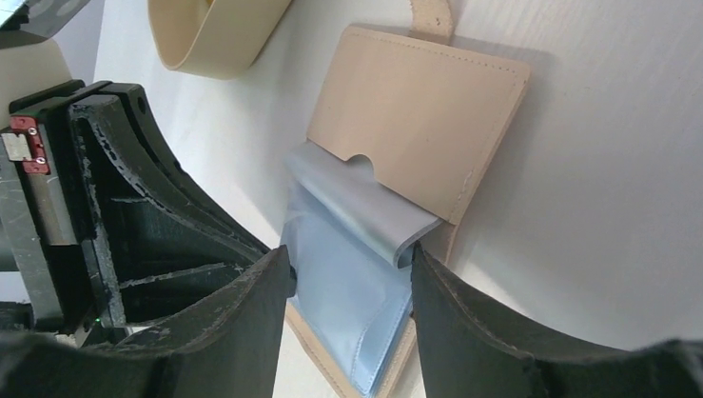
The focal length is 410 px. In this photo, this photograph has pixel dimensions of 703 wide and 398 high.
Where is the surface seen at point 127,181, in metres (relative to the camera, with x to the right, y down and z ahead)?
(-0.086, -0.007, 0.158)

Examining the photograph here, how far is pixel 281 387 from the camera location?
9.48 inches

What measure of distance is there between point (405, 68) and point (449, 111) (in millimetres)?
30

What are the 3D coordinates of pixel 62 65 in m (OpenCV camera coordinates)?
(-0.116, -0.054, 0.165)

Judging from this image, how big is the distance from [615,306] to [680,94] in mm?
62

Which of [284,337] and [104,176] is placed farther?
[284,337]

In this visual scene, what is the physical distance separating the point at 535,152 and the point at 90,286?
0.600ft

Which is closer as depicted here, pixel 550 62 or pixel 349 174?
pixel 550 62

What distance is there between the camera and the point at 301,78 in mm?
230

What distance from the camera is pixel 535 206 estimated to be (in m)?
0.138

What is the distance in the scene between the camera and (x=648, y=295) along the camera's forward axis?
115mm

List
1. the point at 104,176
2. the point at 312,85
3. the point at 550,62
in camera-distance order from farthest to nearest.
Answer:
the point at 312,85 → the point at 104,176 → the point at 550,62

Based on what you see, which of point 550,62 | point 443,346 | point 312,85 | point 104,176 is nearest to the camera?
point 443,346

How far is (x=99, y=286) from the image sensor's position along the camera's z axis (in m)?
0.171

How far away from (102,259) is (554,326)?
17.3 centimetres

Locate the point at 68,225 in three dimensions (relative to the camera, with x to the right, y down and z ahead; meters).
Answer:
(-0.104, 0.010, 0.150)

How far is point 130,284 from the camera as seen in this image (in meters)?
0.176

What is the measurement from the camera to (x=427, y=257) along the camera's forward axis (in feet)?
0.429

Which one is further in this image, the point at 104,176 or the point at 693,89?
the point at 104,176

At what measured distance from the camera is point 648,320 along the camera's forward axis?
4.51 inches

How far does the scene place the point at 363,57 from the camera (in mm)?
185

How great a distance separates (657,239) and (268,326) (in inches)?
4.38

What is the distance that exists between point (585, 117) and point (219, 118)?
24.1cm
